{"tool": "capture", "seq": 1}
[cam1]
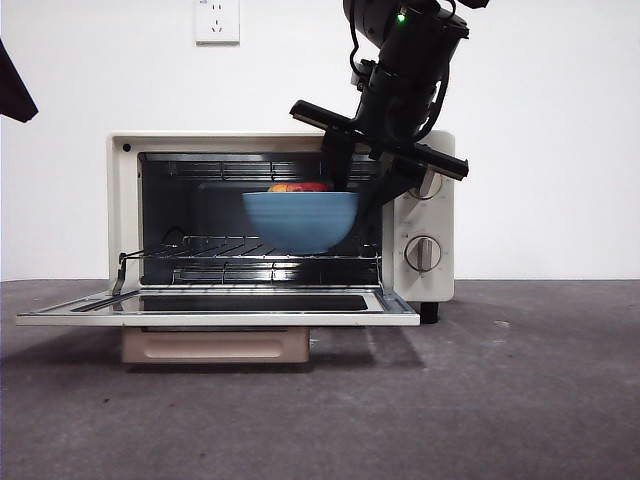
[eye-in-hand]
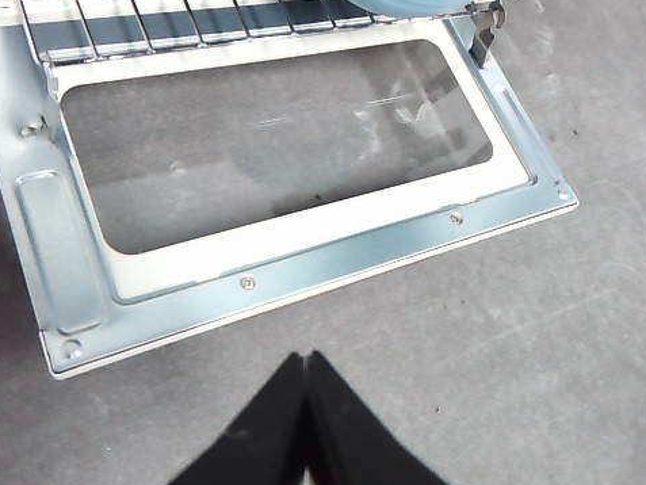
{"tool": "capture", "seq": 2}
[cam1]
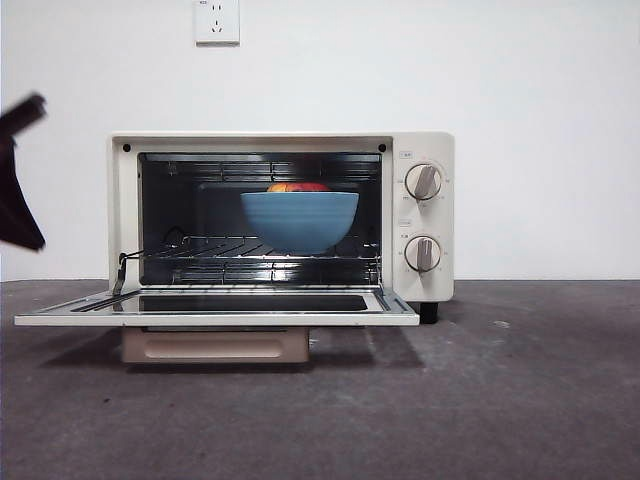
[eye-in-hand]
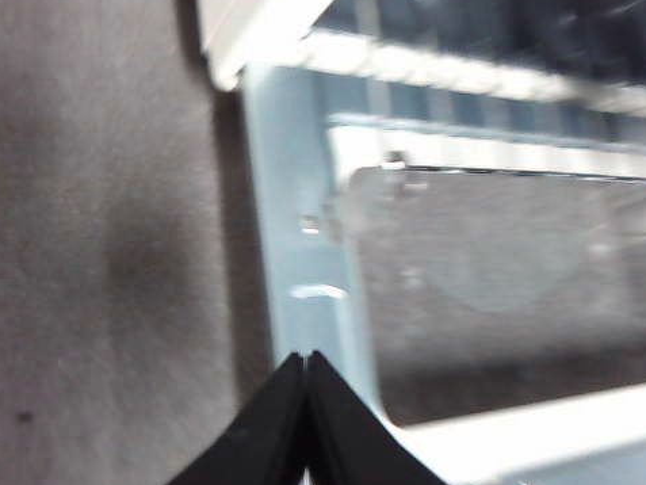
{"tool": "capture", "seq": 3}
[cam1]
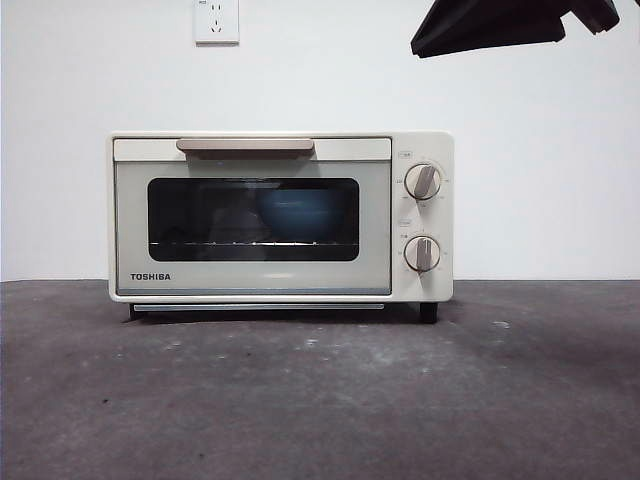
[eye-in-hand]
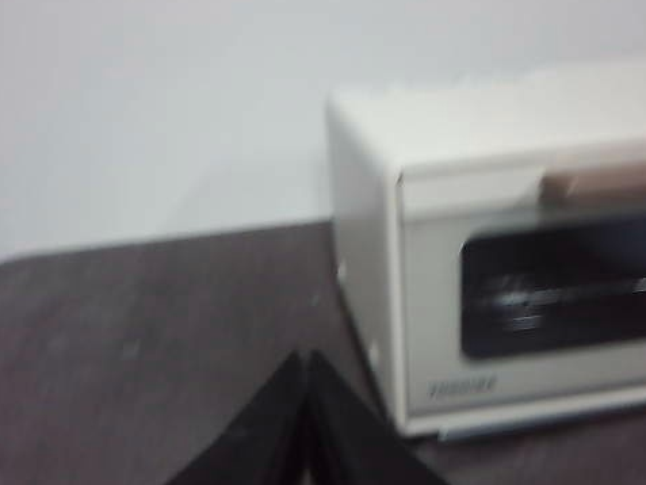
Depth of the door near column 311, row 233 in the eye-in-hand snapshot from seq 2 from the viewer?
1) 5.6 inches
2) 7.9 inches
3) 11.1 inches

2)

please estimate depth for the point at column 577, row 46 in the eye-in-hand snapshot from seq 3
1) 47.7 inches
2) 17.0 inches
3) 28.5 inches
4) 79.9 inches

3)

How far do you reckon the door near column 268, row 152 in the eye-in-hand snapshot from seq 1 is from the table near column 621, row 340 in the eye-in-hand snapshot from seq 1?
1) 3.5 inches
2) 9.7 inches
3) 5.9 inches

2)

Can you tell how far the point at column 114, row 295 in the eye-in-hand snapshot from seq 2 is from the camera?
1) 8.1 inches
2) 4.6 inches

1)

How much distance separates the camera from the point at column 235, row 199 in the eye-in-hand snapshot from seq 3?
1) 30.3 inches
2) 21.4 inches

1)

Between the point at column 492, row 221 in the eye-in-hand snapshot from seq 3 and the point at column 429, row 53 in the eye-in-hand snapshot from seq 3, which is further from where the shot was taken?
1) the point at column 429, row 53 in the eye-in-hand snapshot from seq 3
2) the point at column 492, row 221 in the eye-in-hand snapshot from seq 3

1)

